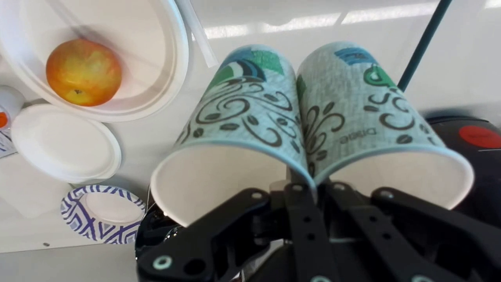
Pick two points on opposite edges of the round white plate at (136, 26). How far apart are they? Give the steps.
True size ≈ 21.9 cm
Edges: (8, 61), (187, 61)
Size in pixels = 187 - 8 = 179 px
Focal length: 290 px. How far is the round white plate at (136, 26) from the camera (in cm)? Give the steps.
Depth = focal length * true size / size in pixels = 290 * 21.9 / 179 = 35.5 cm
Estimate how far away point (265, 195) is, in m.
0.121
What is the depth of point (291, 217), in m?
0.099
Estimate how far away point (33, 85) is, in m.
0.372
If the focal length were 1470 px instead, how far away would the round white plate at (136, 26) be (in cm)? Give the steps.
Depth = focal length * true size / size in pixels = 1470 * 21.9 / 179 = 179.8 cm
